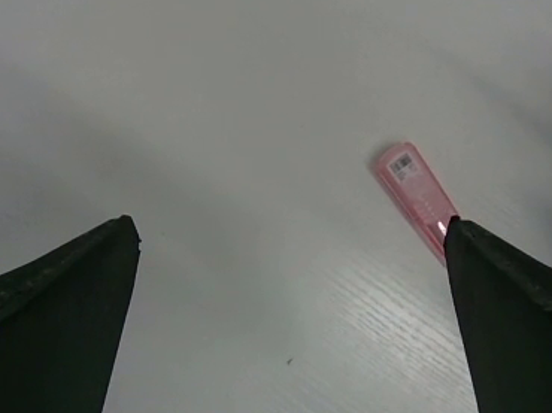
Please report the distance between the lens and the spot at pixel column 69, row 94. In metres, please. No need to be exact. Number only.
0.34
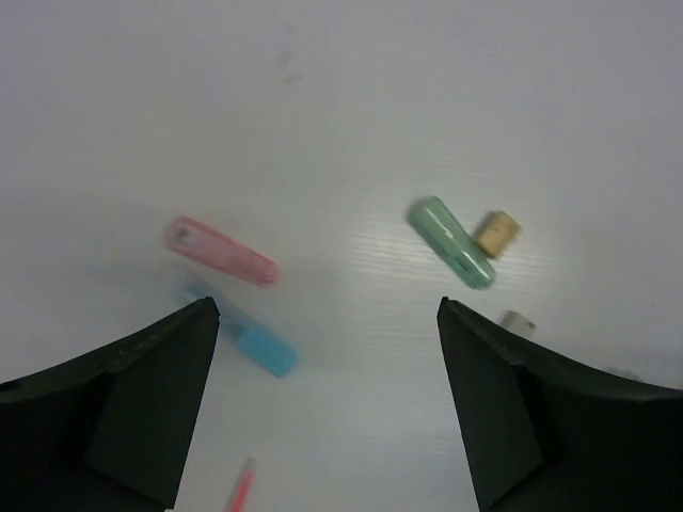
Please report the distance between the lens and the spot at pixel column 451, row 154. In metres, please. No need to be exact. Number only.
0.33
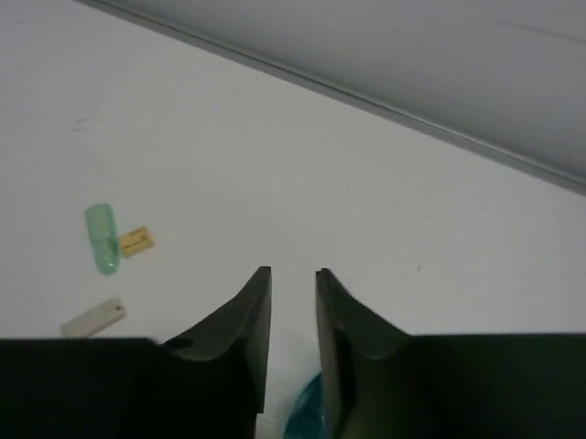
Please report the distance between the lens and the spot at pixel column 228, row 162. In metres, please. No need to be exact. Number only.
0.46
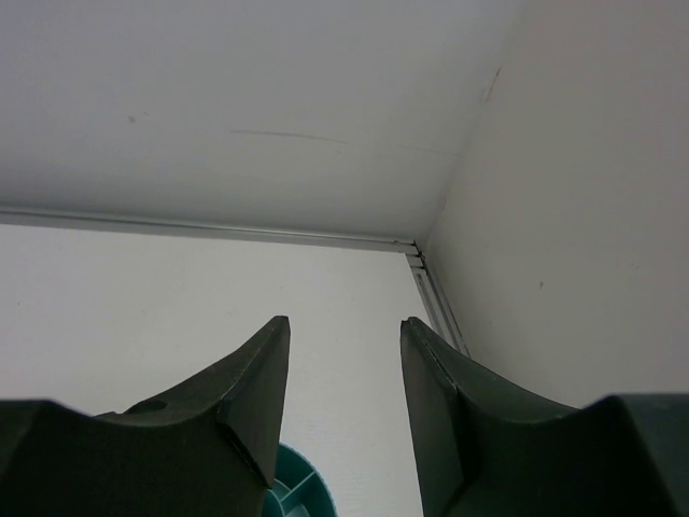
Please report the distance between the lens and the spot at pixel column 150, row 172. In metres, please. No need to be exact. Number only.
0.62
